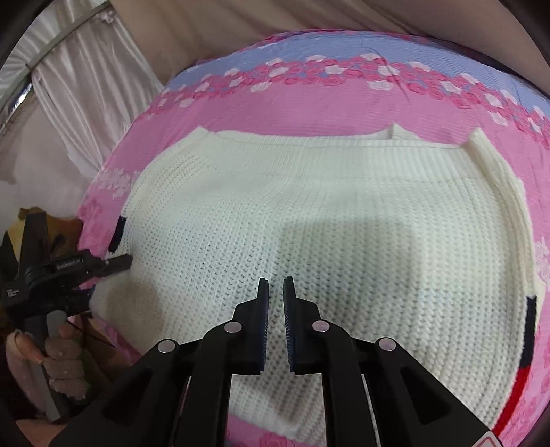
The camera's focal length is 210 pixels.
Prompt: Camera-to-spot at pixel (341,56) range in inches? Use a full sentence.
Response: The camera sees the spot at pixel (341,56) at a depth of 11.0 inches.

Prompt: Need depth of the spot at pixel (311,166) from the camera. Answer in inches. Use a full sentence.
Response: The range from the camera to the spot at pixel (311,166) is 7.3 inches.

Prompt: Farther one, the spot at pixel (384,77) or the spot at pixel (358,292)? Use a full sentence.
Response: Of the spot at pixel (384,77) and the spot at pixel (358,292), the one farther from the camera is the spot at pixel (384,77).

